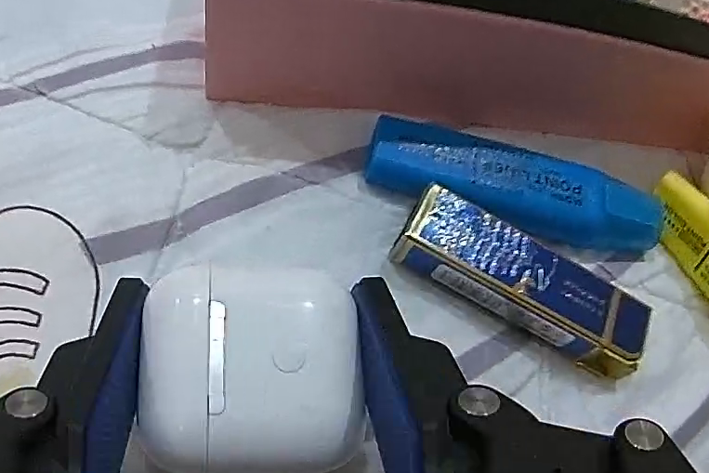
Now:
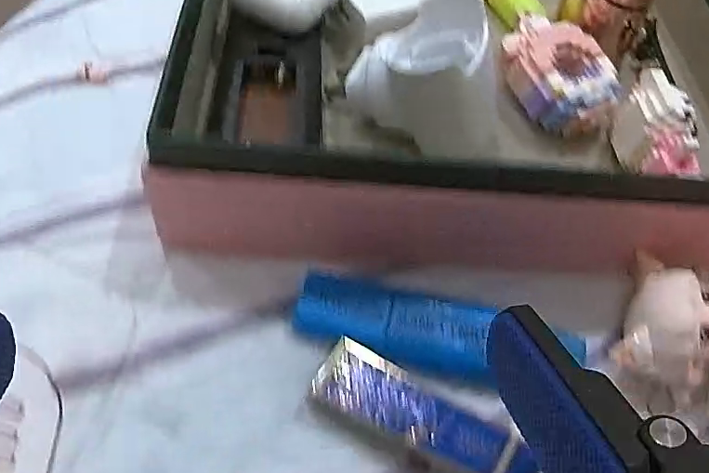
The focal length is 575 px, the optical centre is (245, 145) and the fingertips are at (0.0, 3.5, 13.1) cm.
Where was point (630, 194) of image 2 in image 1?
[688, 48]
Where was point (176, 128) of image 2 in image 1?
out of view
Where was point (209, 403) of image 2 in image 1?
[282, 260]
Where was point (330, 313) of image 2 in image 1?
[410, 161]
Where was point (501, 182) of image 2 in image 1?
[571, 16]
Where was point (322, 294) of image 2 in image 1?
[401, 138]
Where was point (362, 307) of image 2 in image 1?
[446, 153]
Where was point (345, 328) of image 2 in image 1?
[429, 177]
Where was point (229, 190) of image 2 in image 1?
[302, 4]
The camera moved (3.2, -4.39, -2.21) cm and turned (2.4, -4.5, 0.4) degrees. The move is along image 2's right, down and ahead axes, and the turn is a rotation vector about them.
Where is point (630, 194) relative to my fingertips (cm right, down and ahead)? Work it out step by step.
Match in image 1: (688, 48)
Lens distortion: too large to triangulate
Depth by eye ~ 15.3 cm
Right of the camera ~ 12.3 cm
Down from the camera ~ 1.6 cm
Offset = (right, down, depth) - fingertips = (12.3, 1.6, 15.3) - (0.0, 3.5, 13.1) = (12.3, -1.9, 2.2) cm
Between the fingers? no
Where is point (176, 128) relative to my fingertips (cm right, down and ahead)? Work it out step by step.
Match in image 1: out of view, so can't triangulate
Depth by eye ~ 18.0 cm
Right of the camera = (x - centre x) * depth / focal length = (176 - 245) * 18.0 / 575 = -2.2 cm
Down from the camera = (y - centre y) * depth / focal length = (128 - 145) * 18.0 / 575 = -0.5 cm
Offset = (right, down, depth) - fingertips = (-2.2, -0.5, 18.0) - (0.0, 3.5, 13.1) = (-2.2, -4.0, 4.9) cm
Between the fingers? no
